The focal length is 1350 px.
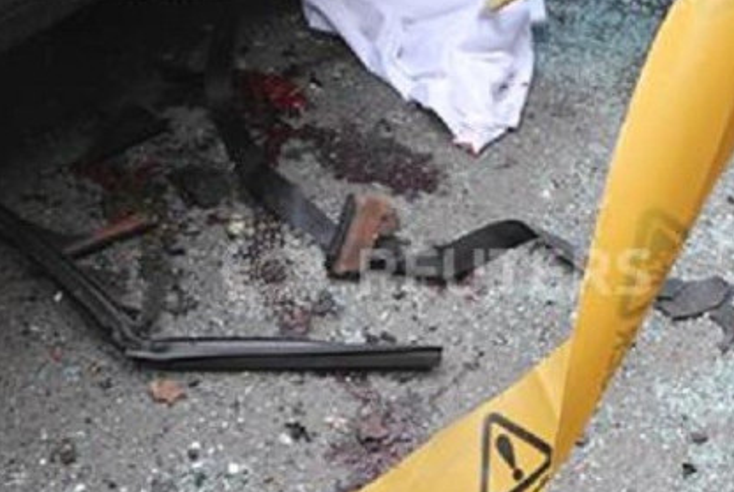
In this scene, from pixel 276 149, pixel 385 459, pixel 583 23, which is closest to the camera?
pixel 385 459

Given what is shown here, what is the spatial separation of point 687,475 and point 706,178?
74 cm

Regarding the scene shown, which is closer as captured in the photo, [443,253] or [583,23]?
[443,253]

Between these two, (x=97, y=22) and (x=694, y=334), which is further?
(x=97, y=22)

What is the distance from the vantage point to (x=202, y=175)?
100 inches

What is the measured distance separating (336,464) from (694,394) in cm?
62

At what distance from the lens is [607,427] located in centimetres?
214

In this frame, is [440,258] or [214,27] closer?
[440,258]

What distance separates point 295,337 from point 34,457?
47cm

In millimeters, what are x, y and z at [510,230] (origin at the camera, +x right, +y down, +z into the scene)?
(263, -29, 2474)

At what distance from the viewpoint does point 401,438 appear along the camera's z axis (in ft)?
6.87

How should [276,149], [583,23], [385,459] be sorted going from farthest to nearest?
1. [583,23]
2. [276,149]
3. [385,459]

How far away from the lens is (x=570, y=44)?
3032 millimetres

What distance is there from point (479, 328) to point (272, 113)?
695 millimetres

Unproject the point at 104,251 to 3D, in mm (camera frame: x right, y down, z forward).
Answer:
(-460, 9, 2366)

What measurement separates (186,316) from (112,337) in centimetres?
14

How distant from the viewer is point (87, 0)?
2.33 meters

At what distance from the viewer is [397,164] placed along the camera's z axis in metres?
2.63

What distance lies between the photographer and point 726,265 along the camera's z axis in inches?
98.1

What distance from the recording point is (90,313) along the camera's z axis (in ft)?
7.29

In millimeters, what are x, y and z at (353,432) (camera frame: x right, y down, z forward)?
(-21, 290, 2095)

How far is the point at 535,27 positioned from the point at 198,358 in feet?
4.24

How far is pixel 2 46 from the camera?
218 centimetres
